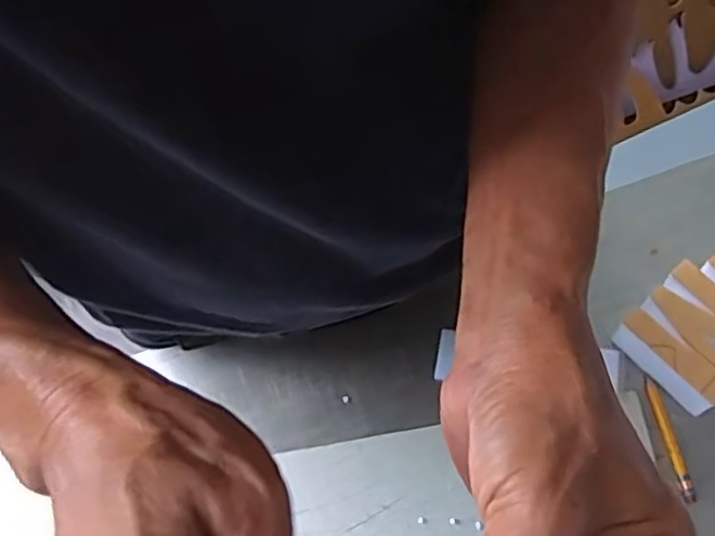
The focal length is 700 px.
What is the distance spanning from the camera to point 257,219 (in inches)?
11.88

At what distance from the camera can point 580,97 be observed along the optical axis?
27.2 centimetres

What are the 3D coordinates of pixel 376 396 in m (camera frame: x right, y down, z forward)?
(0.017, 0.095, 0.515)

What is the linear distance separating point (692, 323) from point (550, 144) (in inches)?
10.60

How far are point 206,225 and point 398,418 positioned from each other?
0.252m

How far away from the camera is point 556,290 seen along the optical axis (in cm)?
22.6

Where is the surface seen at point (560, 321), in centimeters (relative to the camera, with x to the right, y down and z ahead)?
(6.6, 1.7, 21.9)

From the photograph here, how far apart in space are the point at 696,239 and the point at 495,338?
42.9cm

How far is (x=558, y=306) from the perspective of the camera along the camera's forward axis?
0.222m

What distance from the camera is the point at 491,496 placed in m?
0.194

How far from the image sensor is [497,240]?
0.826 ft

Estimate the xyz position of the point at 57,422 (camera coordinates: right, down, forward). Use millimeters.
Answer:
(-89, 48, 232)

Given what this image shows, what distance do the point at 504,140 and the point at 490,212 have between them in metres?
0.033

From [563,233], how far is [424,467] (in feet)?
0.952

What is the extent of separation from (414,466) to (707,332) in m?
0.225

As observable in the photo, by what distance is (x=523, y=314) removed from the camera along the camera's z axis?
223mm

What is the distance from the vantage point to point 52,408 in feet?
0.773

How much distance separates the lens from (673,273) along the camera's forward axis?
18.55 inches
